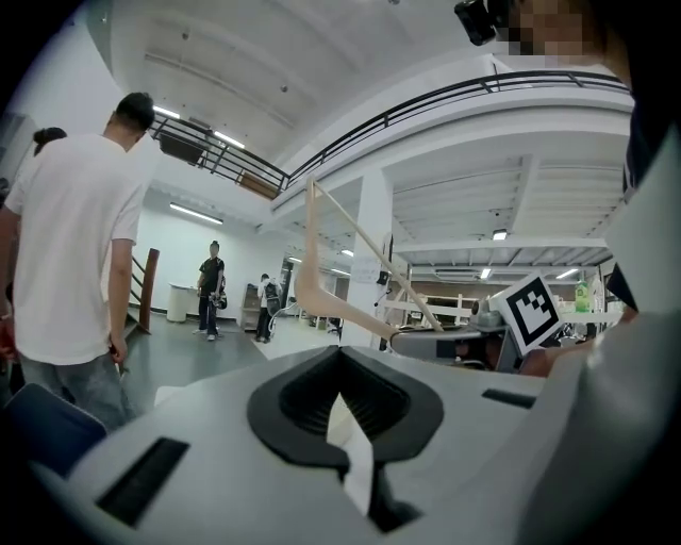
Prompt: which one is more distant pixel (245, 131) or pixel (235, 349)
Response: pixel (245, 131)

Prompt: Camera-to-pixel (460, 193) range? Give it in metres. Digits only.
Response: 1.76

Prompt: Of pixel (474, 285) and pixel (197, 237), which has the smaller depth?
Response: pixel (197, 237)

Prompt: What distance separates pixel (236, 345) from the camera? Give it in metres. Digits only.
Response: 2.54

